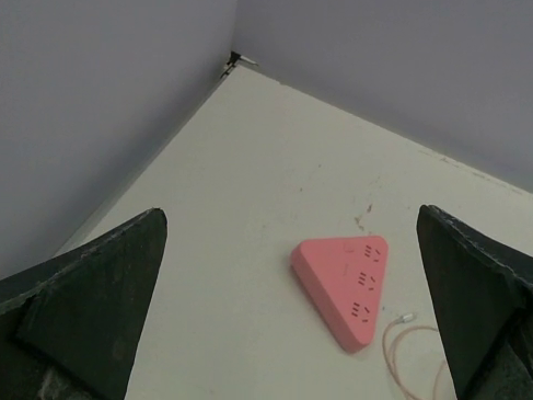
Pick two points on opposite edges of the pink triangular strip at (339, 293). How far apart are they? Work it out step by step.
Physical size ≈ 12.1 cm
Edge pixels: (339, 237), (339, 343)
Size in pixels = 343 − 237 = 106 px
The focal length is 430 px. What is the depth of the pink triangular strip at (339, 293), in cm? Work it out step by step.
Distance from the camera = focal length × physical size ÷ size in pixels = 430 × 12.1 ÷ 106 = 49.1 cm
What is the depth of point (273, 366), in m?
0.444
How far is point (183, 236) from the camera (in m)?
0.519
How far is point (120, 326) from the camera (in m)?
0.110
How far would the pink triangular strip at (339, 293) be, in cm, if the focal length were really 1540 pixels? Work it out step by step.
Distance from the camera = focal length × physical size ÷ size in pixels = 1540 × 12.1 ÷ 106 = 175.8 cm
